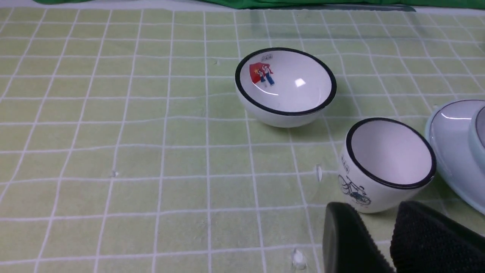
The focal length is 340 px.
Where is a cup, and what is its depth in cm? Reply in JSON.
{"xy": [388, 158], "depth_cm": 32.1}
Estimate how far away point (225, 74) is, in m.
0.449
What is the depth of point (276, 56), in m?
0.411
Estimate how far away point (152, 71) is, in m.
0.444
